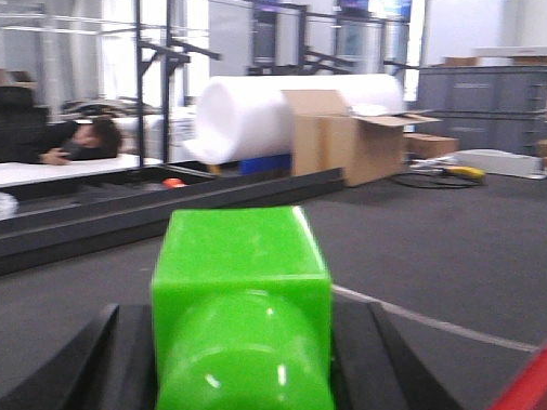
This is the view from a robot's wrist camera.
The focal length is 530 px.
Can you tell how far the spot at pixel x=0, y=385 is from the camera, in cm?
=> 68.8 centimetres from the camera.
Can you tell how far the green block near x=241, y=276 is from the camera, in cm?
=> 9.9 centimetres from the camera.
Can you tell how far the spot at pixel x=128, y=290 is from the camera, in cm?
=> 100.2 centimetres from the camera.
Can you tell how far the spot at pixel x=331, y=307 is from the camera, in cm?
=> 11.2 centimetres from the camera.
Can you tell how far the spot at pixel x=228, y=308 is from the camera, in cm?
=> 9.5 centimetres from the camera.
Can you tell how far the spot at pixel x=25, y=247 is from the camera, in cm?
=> 107.2 centimetres from the camera.
